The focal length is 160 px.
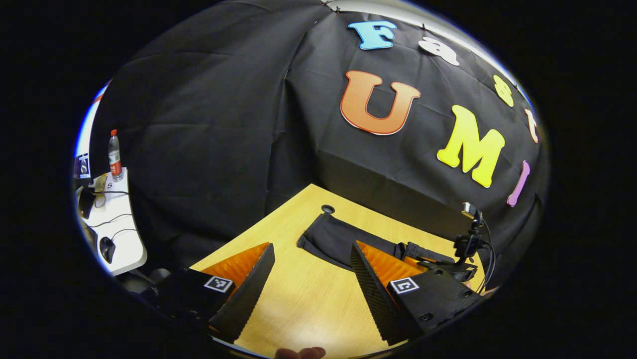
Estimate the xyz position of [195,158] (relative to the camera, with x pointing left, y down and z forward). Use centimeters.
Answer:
(50.9, -11.8, 51.7)

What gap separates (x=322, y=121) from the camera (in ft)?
1.98

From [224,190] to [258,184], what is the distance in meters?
0.17

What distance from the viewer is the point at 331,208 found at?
0.59 m

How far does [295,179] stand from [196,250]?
77.9cm

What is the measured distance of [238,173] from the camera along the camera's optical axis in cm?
65.4

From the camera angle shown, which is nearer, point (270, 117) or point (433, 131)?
point (433, 131)

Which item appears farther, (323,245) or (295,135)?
(295,135)

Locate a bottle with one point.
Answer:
[115,155]

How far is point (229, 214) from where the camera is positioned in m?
0.72

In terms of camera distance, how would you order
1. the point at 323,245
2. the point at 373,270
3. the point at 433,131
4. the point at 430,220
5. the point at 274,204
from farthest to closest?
the point at 274,204, the point at 430,220, the point at 433,131, the point at 323,245, the point at 373,270

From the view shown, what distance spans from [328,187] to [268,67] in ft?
2.21

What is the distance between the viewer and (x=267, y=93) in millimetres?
549

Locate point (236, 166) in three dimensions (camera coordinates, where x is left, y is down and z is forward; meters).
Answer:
(0.358, -0.085, 0.635)

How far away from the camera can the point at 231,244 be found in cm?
30.2

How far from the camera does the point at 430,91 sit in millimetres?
411

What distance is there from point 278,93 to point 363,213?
2.225 feet

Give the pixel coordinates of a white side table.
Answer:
[117,239]

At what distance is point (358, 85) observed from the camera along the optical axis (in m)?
0.52
